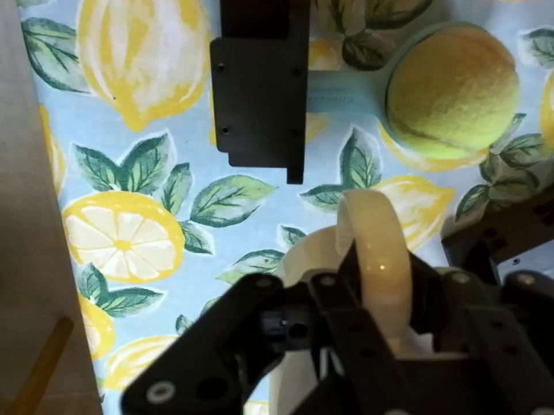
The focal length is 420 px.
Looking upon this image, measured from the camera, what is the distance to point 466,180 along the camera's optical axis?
0.964ft

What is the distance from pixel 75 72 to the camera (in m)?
0.24

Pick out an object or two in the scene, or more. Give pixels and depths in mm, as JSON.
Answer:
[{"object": "yellow-green ball", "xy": [453, 93], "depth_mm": 194}, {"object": "black bracket", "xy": [260, 104], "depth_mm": 210}]

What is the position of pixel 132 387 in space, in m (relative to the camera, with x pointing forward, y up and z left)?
(0.088, -0.037, 0.029)

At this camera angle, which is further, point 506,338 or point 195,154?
point 195,154

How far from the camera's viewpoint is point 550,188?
304mm

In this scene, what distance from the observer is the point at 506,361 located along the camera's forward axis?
83 millimetres

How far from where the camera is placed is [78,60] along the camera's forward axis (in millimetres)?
237

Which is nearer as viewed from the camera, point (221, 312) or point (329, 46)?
point (221, 312)

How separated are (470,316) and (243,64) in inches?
6.00

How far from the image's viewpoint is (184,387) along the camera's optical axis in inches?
3.40

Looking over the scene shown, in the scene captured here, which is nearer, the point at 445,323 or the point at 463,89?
the point at 445,323

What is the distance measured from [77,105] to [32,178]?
3.124 ft

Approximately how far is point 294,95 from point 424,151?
7.6cm

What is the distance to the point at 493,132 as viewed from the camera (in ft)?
0.67

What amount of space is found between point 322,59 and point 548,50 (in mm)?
140

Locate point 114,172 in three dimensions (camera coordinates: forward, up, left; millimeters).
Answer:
(274, 22, 103)

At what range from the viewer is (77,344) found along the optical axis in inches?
52.76
